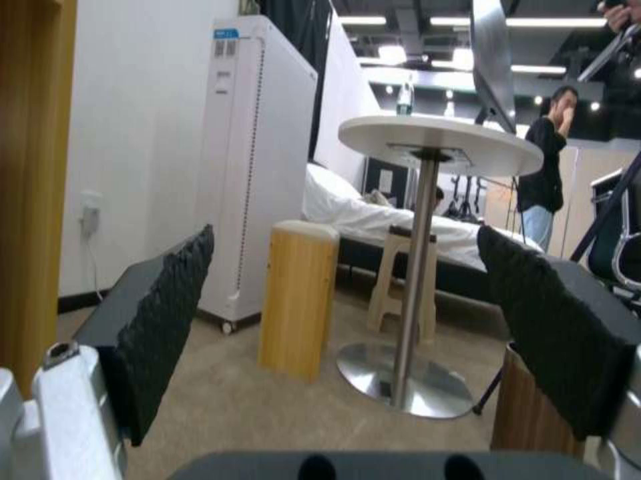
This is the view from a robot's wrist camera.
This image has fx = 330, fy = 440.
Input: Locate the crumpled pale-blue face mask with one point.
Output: No crumpled pale-blue face mask in view, so I can't say.
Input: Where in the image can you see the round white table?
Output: <440, 143>
